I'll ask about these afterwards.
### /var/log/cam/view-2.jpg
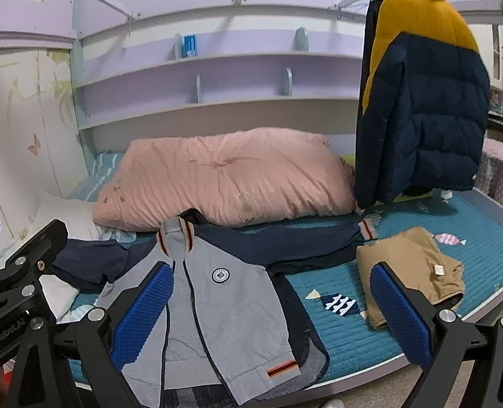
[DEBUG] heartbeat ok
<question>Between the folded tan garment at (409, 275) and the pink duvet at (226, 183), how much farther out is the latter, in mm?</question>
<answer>Approx. 334 millimeters.</answer>
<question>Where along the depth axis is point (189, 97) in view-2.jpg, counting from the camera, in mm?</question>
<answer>Approx. 1183 millimeters.</answer>
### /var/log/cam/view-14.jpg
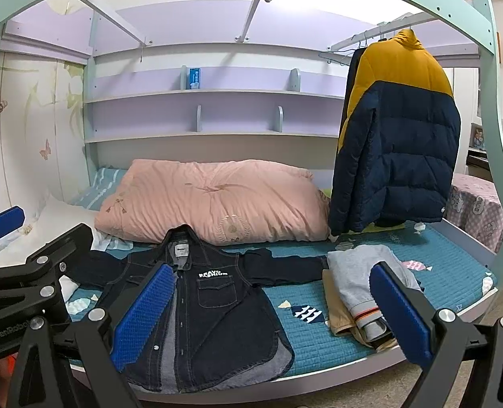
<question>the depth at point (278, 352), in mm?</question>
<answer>Approx. 507 millimeters.</answer>
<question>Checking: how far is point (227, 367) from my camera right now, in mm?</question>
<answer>Approx. 466 millimeters.</answer>
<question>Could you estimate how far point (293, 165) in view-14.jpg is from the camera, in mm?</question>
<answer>Approx. 1532 millimeters.</answer>
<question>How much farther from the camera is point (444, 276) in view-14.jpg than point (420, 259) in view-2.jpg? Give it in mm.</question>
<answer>206 millimeters.</answer>
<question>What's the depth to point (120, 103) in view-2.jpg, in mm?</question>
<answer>Approx. 1130 millimeters.</answer>
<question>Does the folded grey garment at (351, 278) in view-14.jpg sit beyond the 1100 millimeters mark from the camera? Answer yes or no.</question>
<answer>No.</answer>
